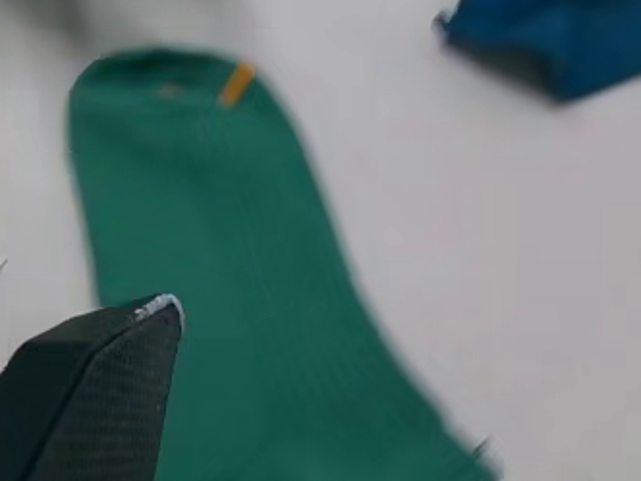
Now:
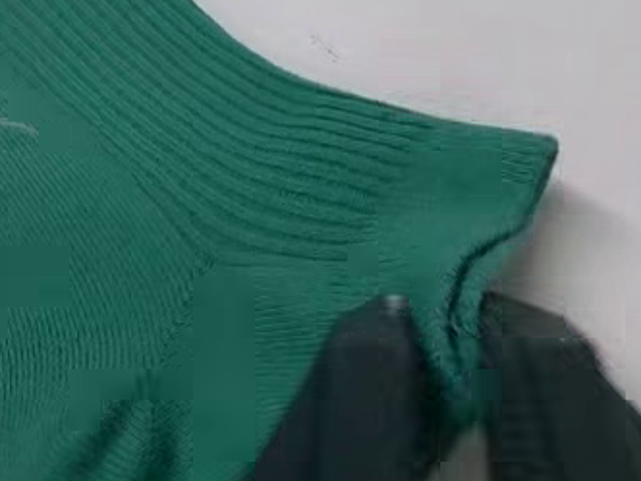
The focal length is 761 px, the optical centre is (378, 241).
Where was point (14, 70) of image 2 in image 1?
[203, 212]
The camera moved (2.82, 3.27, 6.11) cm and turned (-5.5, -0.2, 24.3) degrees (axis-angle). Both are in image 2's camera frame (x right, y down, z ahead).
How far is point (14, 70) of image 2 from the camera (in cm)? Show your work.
In image 1: (203, 212)
Lens distortion: small
With the camera's turn undone = (203, 212) rotated by (5.5, 0.2, -24.3) degrees = (193, 215)
Parallax in x = 193 - 14 = 179 px
Pixels from centre = 193 - 378 = -185 px
Depth = (focal length * move right - pixels from centre * move ahead) / parallax = (761 * 2.82 - (-185) * 6.11) / 179 = (2146.02 - (-1130.35)) / 179 = 3276.37 / 179 = 18.3 cm
